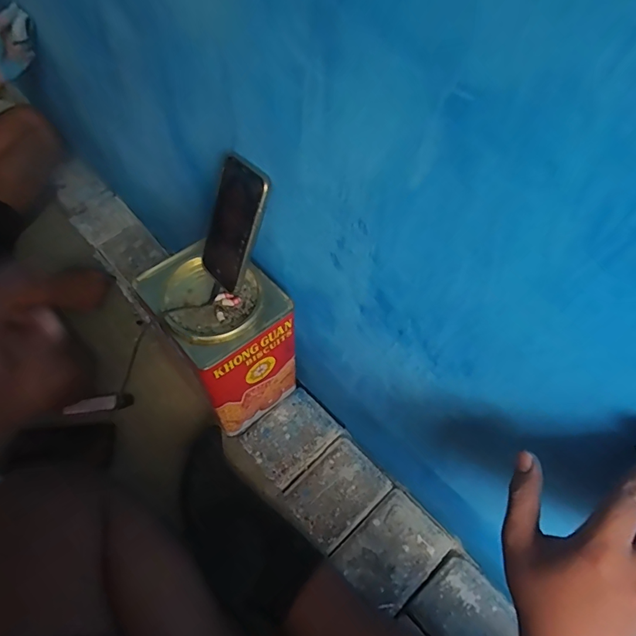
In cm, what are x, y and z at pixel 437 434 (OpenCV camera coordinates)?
(13.1, 13.0, 48.6)

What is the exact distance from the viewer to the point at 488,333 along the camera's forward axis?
0.333m

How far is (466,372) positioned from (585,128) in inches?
8.42

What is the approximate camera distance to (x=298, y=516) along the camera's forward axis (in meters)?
0.617

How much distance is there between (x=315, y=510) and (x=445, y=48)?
0.573m

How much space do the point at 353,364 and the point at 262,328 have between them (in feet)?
0.403

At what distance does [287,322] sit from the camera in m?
0.550

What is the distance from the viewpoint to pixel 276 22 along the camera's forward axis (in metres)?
0.327

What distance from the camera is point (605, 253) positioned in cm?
23.7

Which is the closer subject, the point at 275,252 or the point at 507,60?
the point at 507,60

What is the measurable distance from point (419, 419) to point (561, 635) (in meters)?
0.240

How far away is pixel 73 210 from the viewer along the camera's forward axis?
0.993 metres

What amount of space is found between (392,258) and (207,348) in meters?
0.244

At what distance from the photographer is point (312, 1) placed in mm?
293

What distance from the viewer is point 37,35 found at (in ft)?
2.502

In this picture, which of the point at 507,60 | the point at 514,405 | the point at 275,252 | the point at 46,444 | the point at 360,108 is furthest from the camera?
the point at 46,444

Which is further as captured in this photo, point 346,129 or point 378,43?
point 346,129

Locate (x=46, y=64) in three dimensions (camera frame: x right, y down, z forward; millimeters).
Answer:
(-505, -468, 814)

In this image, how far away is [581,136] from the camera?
21.6cm

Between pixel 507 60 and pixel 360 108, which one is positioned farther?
pixel 360 108

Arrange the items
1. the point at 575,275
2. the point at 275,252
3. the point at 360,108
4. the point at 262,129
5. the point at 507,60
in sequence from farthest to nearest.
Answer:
the point at 275,252 → the point at 262,129 → the point at 360,108 → the point at 575,275 → the point at 507,60

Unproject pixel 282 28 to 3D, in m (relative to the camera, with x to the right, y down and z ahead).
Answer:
(-0.026, -0.207, 0.326)

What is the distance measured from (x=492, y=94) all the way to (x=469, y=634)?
613 mm
